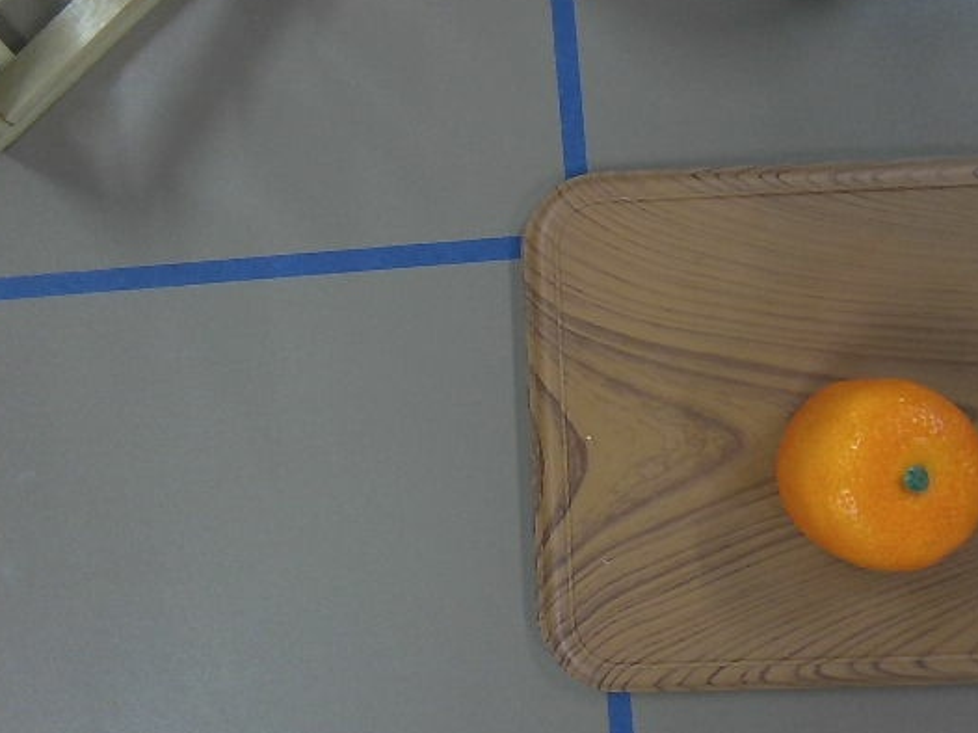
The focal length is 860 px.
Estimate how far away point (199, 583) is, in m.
0.374
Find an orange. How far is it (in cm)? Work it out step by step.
Pixel: (884, 473)
Endpoints: (885, 380), (885, 570)
Span in the image = 570 - 380 = 190 px
True span ≈ 6.8 cm
Depth = focal length × true span / span in the image = 860 × 6.8 / 190 = 30.8 cm
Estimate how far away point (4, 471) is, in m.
0.380
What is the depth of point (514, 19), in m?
0.381
